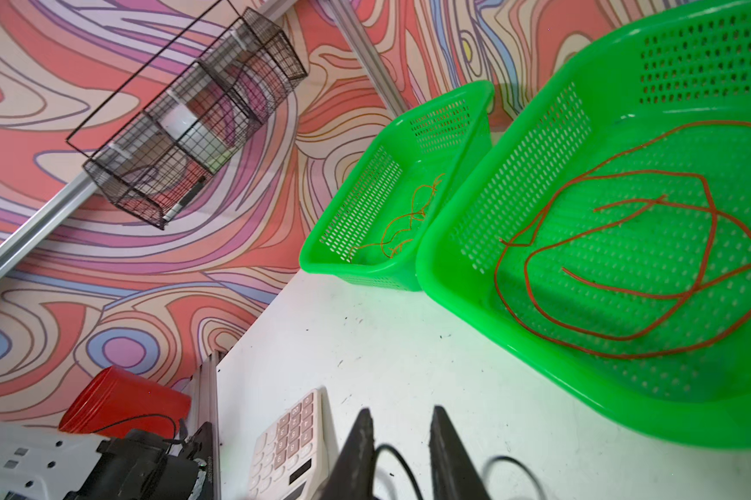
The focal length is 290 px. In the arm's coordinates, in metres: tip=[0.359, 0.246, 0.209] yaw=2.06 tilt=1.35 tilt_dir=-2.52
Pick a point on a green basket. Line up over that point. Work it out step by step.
Green basket: at (711, 60)
Where the gripper would land: below the image
Offset right in the image ≈ 0.296 m
Offset up in the image ≈ 0.311 m
Image right, in the arm's axes = (cos(yaw), sin(yaw)) = (cos(2.06), sin(2.06)) = (-0.470, 0.883)
Image up, in the arm's axes = (-sin(yaw), cos(yaw)) = (-0.883, -0.470)
Move = offset right × image right + offset up × image up = 0.296 × (-0.470, 0.883) + 0.311 × (-0.883, -0.470) = (-0.414, 0.115) m
Goal = tip + move = (0.359, 0.246) + (-0.414, 0.115) = (-0.055, 0.361) m
Length of the move = √((-0.414)² + 0.115²) = 0.430 m
Already lined up (within 0.02 m)? 0.430 ≥ 0.02, so no
